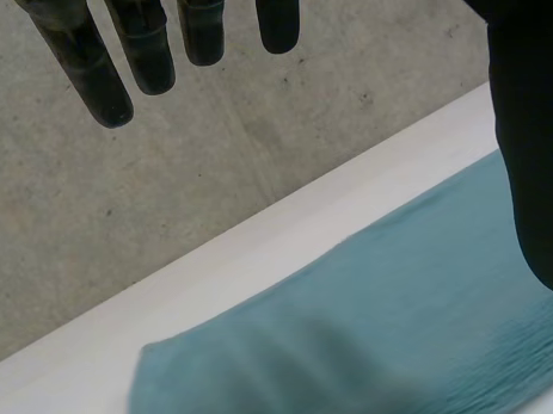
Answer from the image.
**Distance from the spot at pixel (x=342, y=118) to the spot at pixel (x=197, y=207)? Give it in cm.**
26.4 cm

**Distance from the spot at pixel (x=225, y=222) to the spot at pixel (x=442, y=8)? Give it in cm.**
51.2 cm

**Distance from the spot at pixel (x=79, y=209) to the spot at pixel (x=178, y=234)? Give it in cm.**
13.1 cm

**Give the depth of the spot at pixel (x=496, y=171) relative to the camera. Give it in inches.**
17.0 in

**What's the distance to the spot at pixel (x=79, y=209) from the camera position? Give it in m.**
0.615 m

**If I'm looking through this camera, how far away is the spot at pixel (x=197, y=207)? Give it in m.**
0.668 m

